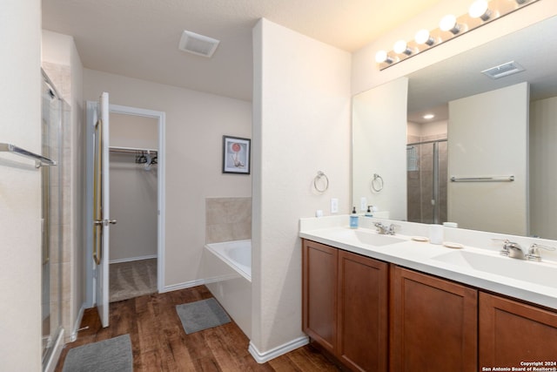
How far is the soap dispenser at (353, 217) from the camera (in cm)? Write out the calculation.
Edge pixels: (353, 206), (353, 228)
Physical span ~ 19.2 cm
Span in pixels = 228 - 206 = 22 px
Focal length ~ 250 px
Depth = focal length * physical span / span in pixels = 250 * 19.2 / 22 = 218.2 cm
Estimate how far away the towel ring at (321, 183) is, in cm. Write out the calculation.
Edge pixels: (320, 171), (320, 192)
Physical span ~ 18.2 cm
Span in pixels = 192 - 171 = 21 px
Depth = focal length * physical span / span in pixels = 250 * 18.2 / 21 = 216.7 cm
